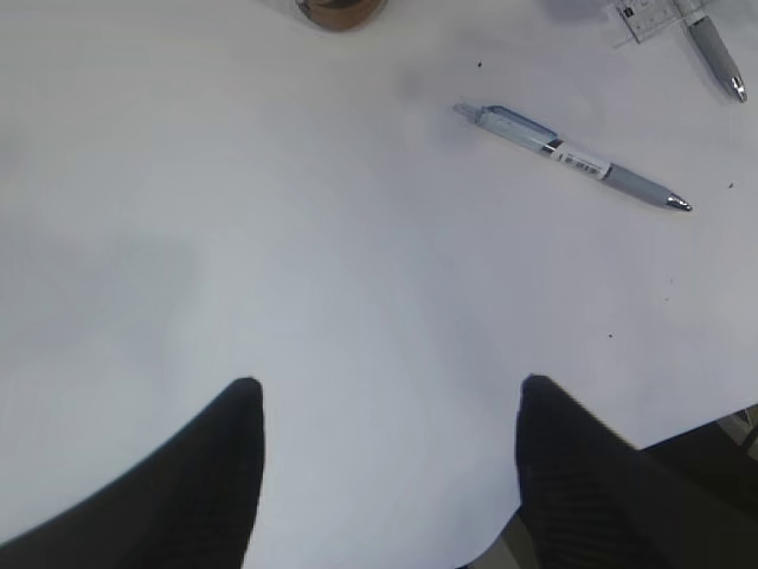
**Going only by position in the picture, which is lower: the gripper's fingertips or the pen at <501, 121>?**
The gripper's fingertips are lower in the picture.

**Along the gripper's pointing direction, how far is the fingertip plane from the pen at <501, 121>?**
The approach-axis offset between the TCP and the pen at <501, 121> is 9.9 in.

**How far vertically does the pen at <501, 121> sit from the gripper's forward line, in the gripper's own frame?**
The gripper's vertical error to the pen at <501, 121>, expressed in its own frame, is 1.1 in up.

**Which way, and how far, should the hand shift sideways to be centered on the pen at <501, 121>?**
To be in line with the pen at <501, 121>, the fingertips should slide 2.7 in to the right.

